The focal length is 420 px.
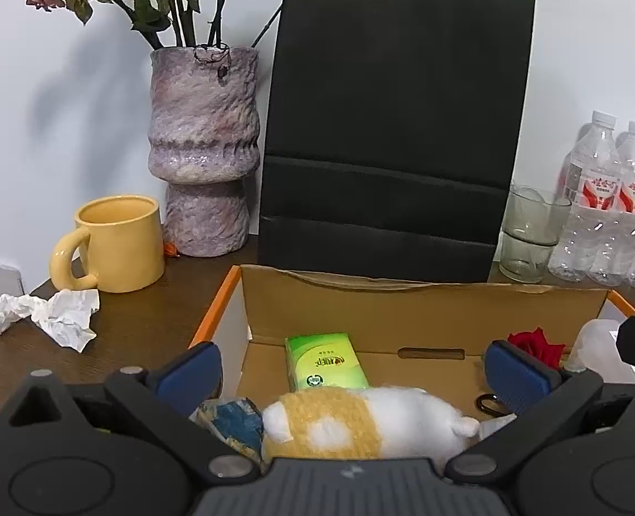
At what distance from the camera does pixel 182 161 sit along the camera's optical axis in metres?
0.415

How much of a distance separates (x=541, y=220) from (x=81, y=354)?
1.618ft

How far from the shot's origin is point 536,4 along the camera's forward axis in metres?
0.390

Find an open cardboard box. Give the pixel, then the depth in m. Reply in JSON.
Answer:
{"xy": [412, 310], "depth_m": 0.319}

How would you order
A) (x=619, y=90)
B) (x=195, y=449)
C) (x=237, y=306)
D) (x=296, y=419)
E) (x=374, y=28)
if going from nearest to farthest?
(x=195, y=449) < (x=296, y=419) < (x=237, y=306) < (x=374, y=28) < (x=619, y=90)

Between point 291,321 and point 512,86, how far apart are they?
0.973 feet

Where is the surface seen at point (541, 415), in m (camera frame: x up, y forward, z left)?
(-0.032, 0.070, -0.044)

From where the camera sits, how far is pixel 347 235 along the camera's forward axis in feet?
1.416

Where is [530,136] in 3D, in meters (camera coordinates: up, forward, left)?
(0.155, 0.465, -0.268)

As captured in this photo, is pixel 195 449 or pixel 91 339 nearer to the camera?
pixel 195 449

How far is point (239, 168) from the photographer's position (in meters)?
0.438

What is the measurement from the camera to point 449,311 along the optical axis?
1.042 ft

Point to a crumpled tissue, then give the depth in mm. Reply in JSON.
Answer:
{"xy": [53, 312], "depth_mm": 322}

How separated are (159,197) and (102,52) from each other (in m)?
0.243

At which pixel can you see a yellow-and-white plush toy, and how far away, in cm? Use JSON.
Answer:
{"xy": [362, 421], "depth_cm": 20.0}

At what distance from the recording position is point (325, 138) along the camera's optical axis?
15.71 inches

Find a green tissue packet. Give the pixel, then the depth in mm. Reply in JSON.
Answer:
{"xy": [326, 363], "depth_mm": 291}

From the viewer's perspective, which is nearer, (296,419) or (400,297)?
(296,419)

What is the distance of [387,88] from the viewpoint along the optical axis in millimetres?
372

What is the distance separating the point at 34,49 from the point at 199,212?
45.6cm

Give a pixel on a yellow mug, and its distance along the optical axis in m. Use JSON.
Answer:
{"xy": [117, 243], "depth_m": 0.371}

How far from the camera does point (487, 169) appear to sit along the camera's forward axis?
0.379 meters
